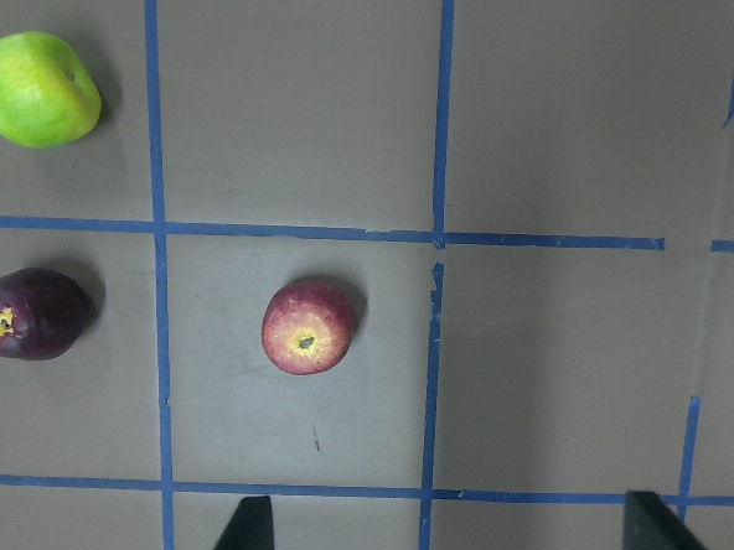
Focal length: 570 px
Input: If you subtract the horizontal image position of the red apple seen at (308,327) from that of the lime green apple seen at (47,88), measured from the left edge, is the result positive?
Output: no
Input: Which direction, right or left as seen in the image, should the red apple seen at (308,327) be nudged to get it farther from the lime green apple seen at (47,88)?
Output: right
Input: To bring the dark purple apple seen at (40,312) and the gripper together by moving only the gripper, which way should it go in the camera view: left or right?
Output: left
